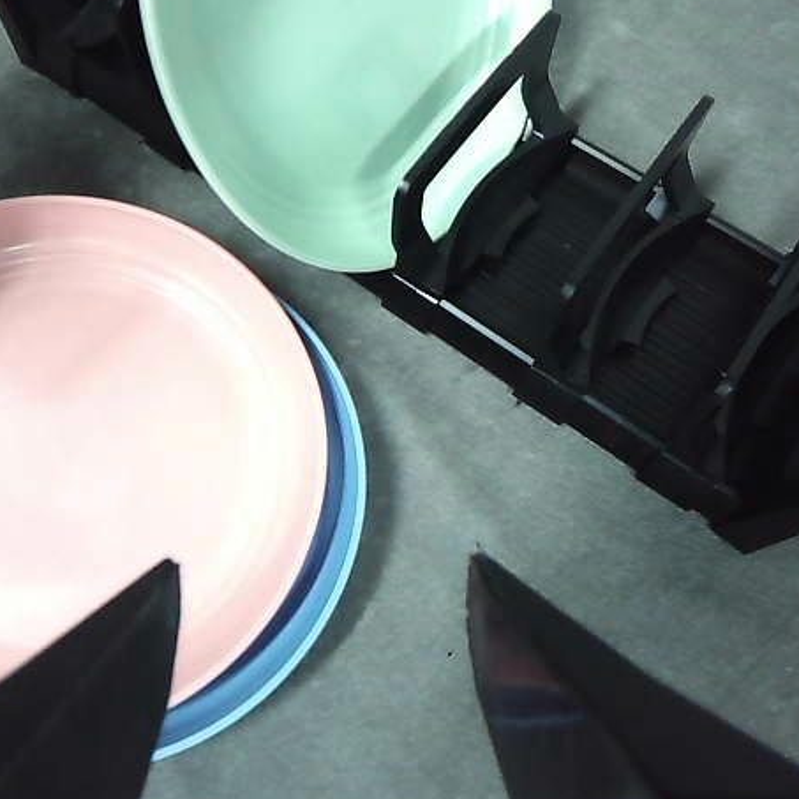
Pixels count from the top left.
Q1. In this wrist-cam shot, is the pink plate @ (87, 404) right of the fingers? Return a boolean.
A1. False

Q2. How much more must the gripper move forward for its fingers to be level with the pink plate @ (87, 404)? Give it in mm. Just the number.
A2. 195

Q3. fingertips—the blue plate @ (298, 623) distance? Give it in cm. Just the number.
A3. 17.2

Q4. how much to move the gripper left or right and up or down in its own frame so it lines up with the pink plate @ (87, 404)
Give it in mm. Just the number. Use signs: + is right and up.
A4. (-95, -49)

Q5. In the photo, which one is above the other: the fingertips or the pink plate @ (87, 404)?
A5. The pink plate @ (87, 404)

